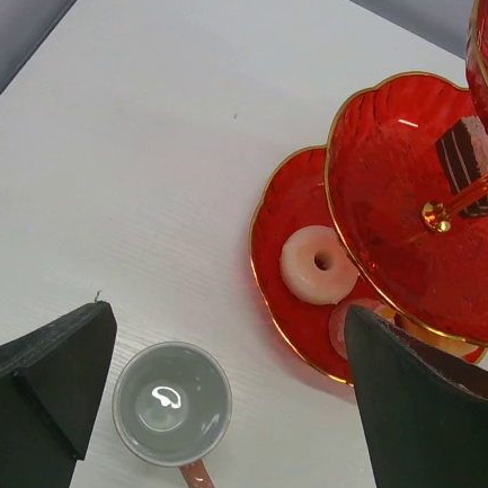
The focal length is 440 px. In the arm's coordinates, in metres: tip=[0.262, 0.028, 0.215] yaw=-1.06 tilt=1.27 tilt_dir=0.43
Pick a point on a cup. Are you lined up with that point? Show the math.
Cup: at (171, 397)
Going straight down, the gripper lands at: (183, 367)
Gap right in the picture ≈ -0.003 m
Gap up in the picture ≈ -0.016 m
Picture right, in the arm's axes = (cos(yaw), sin(yaw)) = (cos(-1.06), sin(-1.06)) = (0.489, -0.872)
Picture up, in the arm's axes = (-sin(yaw), cos(yaw)) = (0.872, 0.489)
Move = gap right × picture right + gap up × picture up = -0.003 × (0.489, -0.872) + (-0.016) × (0.872, 0.489) = (-0.015, -0.005) m
Target = tip + move = (0.262, 0.028) + (-0.015, -0.005) = (0.247, 0.023) m
Distance to move = √((-0.015)² + (-0.005)²) = 0.016 m
Lined up (within 0.02 m)? 0.016 < 0.02, so yes
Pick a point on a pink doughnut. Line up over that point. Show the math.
Pink doughnut: at (319, 273)
Going straight down, the gripper lands at: (183, 367)
Gap right in the picture ≈ 0.112 m
Gap up in the picture ≈ 0.086 m
Picture right, in the arm's axes = (cos(yaw), sin(yaw)) = (cos(-1.06), sin(-1.06)) = (0.489, -0.872)
Picture up, in the arm's axes = (-sin(yaw), cos(yaw)) = (0.872, 0.489)
Move = gap right × picture right + gap up × picture up = 0.112 × (0.489, -0.872) + 0.086 × (0.872, 0.489) = (0.130, -0.056) m
Target = tip + move = (0.262, 0.028) + (0.130, -0.056) = (0.392, -0.028) m
Distance to move = √(0.130² + (-0.056)²) = 0.142 m
Lined up to begin with (within 0.02 m)? 0.142 ≥ 0.02, so no
